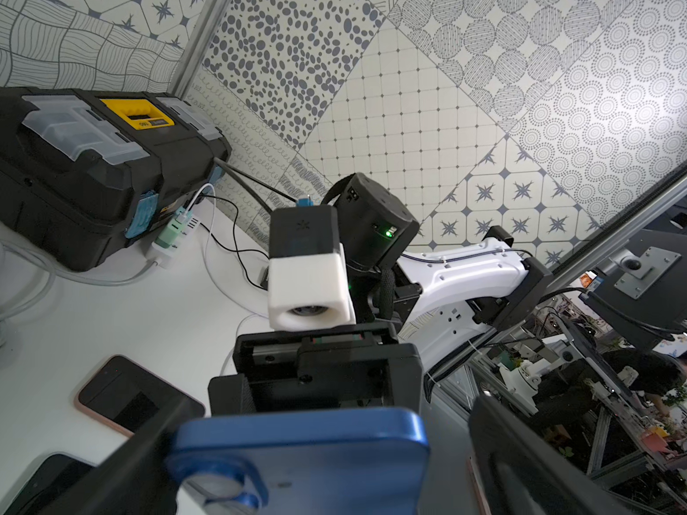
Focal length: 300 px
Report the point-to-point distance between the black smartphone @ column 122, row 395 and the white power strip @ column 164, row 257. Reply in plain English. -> The distance is about 0.25m.
